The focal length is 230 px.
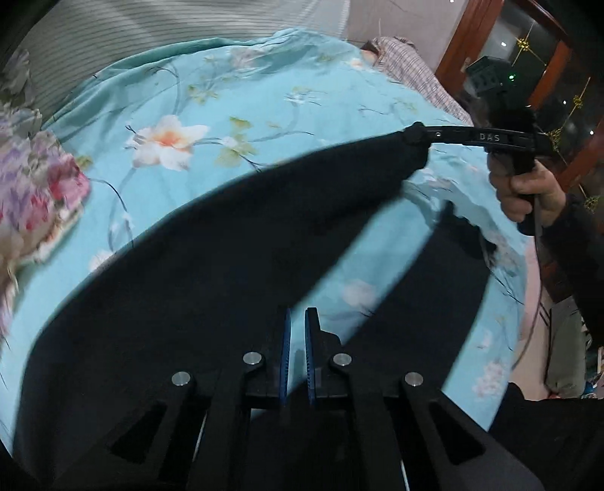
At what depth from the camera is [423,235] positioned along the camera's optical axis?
0.21 m

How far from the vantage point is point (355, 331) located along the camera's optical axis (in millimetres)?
165

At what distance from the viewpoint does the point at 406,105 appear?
0.36 metres

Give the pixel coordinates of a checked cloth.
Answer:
(411, 68)

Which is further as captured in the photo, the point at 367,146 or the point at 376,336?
the point at 367,146

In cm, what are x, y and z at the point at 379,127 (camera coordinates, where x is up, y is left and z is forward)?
(18.6, -12.1, 29.4)

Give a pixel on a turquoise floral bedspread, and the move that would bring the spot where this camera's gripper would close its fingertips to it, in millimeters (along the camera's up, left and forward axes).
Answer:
[234, 94], offset (251, 87, 126)

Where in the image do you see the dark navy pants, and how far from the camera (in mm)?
(211, 264), 170 mm

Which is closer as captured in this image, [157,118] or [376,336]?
[376,336]

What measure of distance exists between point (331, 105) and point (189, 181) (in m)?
0.23

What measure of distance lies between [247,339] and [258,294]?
0.03 metres

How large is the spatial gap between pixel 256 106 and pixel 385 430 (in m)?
0.32

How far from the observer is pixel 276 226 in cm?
19.0

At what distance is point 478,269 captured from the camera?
20.9cm

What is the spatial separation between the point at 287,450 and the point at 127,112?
1.262 feet

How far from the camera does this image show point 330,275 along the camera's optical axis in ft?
0.60

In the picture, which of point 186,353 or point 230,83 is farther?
point 230,83

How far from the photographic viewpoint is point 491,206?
0.28 metres

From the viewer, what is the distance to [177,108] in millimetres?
224

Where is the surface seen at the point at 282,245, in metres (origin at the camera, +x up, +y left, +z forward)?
(0.005, 0.013, 0.185)
